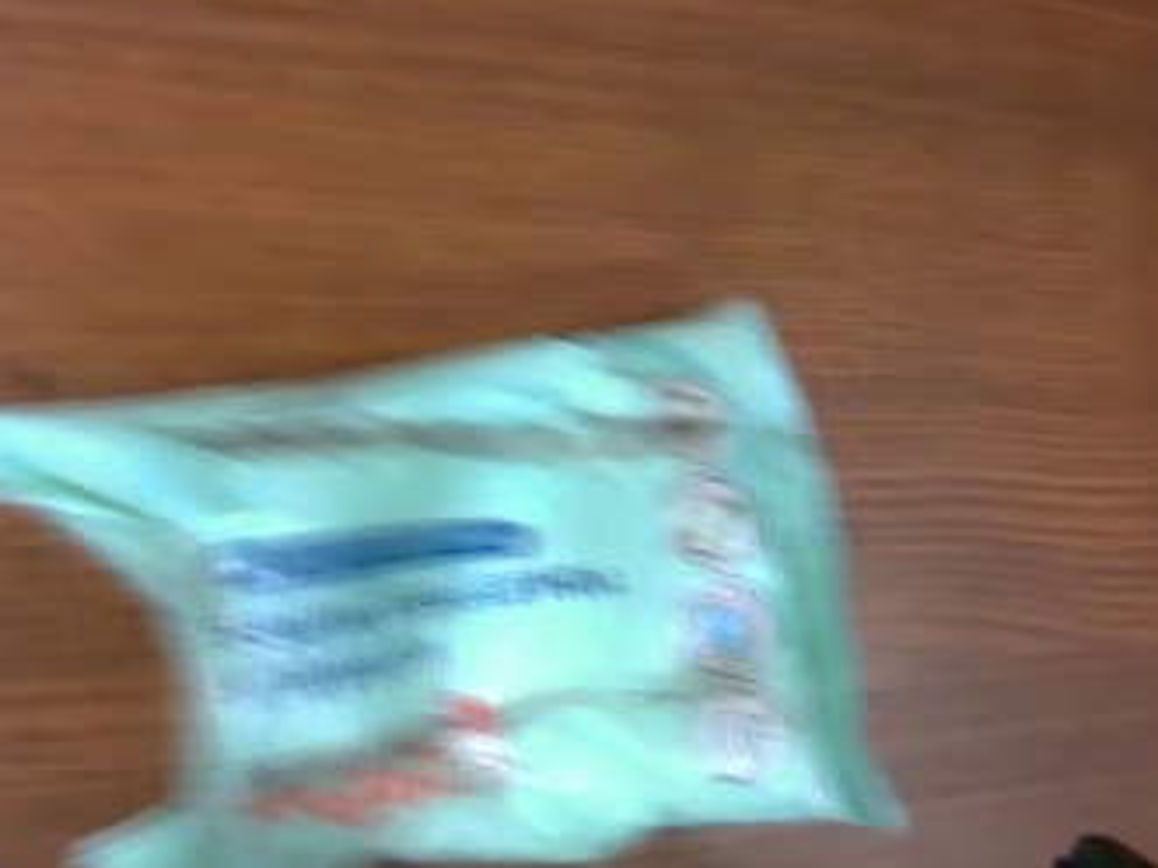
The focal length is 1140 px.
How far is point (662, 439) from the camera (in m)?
0.161
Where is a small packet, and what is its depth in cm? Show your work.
Pixel: (627, 698)
Endpoints: (351, 377), (436, 860)
Span in the image = √((436 - 351)² + (860 - 377)²) = 490 px
Physical span ≈ 7.1 cm
Distance from the camera = focal length · physical span / span in the image = 1140 · 7.1 / 490 = 16.5 cm
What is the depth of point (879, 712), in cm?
20.4
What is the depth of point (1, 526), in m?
0.157
